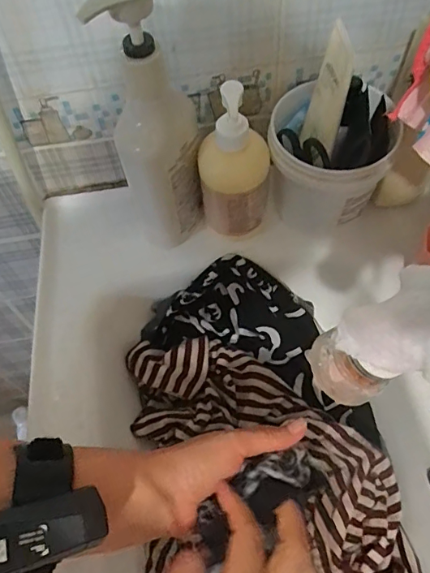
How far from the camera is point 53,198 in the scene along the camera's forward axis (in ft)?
1.912

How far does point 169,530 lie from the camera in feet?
1.028

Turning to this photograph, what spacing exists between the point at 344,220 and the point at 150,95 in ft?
0.803

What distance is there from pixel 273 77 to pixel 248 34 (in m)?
0.054

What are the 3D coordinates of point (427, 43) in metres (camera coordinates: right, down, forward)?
(0.139, -0.159, 0.299)

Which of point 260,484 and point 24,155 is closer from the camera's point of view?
point 260,484

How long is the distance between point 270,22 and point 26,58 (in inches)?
9.24

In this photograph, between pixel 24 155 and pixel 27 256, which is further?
pixel 27 256

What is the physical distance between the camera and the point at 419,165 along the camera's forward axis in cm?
47.9

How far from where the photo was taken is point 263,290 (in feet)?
1.756

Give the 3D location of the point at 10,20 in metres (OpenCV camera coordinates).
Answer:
(-0.183, -0.238, 0.408)

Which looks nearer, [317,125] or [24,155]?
[317,125]

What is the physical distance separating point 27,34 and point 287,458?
0.431m

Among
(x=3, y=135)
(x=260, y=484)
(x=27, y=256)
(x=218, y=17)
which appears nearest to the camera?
(x=260, y=484)

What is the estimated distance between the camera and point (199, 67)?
459 millimetres

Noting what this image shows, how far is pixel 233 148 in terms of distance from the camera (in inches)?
16.70

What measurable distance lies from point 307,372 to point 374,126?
29.1 cm

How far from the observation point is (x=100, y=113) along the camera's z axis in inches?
19.37

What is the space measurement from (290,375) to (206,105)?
32.9 cm

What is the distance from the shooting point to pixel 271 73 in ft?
1.549

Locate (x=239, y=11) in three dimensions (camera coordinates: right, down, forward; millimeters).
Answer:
(23, -251, 417)

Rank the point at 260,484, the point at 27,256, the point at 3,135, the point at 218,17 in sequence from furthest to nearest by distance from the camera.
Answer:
the point at 27,256
the point at 3,135
the point at 218,17
the point at 260,484

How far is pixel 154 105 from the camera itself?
38.3cm
